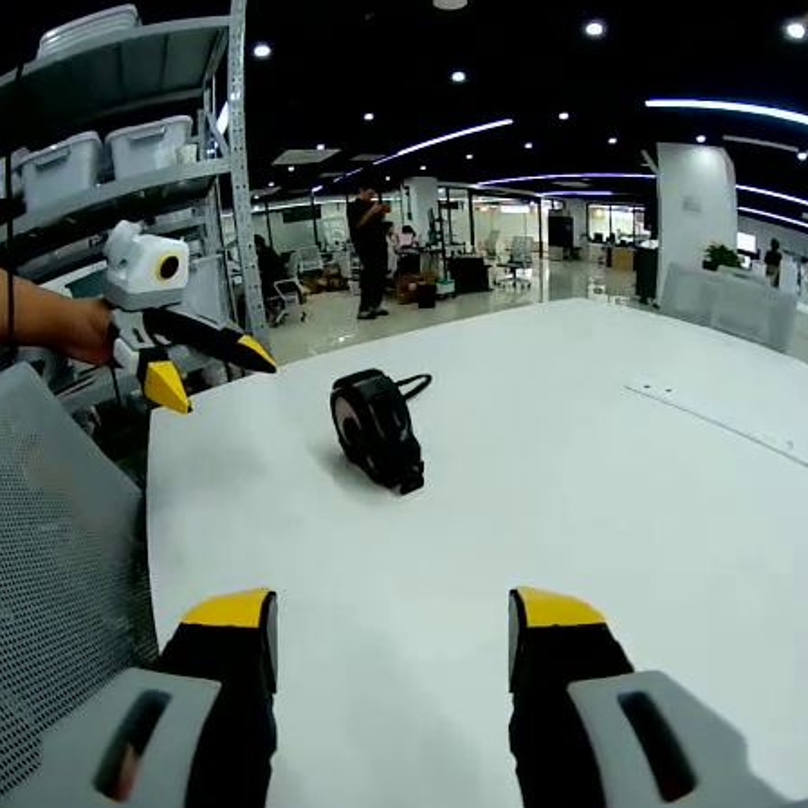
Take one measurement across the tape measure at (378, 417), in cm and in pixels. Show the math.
Actual size ≈ 9.0 cm
Opposite edges: (373, 480), (382, 372)
Apparent size = sqrt((382 - 373)^2 + (480 - 372)^2) = 108 px
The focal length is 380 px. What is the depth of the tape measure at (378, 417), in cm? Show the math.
Distance from the camera = focal length * actual size / apparent size = 380 * 9.0 / 108 = 31.7 cm
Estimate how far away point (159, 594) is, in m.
0.212
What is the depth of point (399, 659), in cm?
17.5
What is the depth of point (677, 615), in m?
0.161
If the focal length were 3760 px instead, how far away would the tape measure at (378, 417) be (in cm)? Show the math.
Distance from the camera = focal length * actual size / apparent size = 3760 * 9.0 / 108 = 313.3 cm
